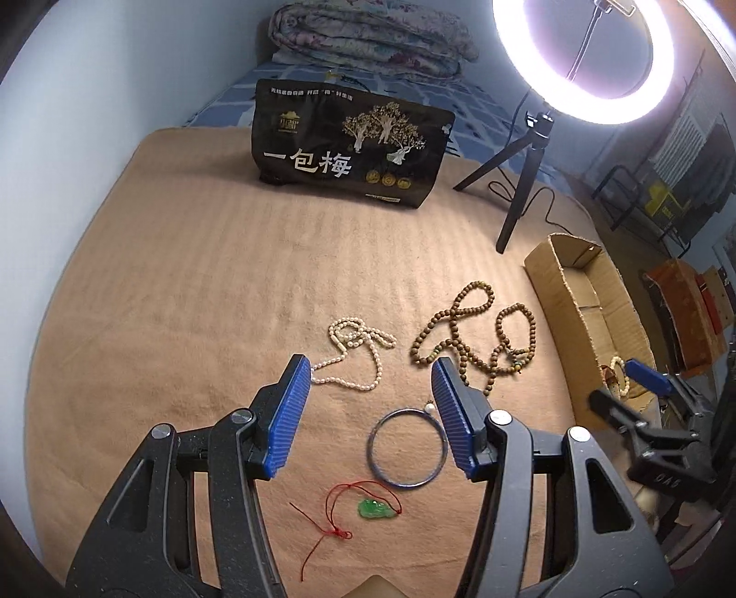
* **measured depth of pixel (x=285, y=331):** 24.7 cm
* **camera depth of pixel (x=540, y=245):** 32.9 cm
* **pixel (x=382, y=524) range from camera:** 17.2 cm
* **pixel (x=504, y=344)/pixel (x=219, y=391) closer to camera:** Pixel (x=219, y=391)
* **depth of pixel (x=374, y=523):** 17.1 cm
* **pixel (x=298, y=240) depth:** 30.5 cm
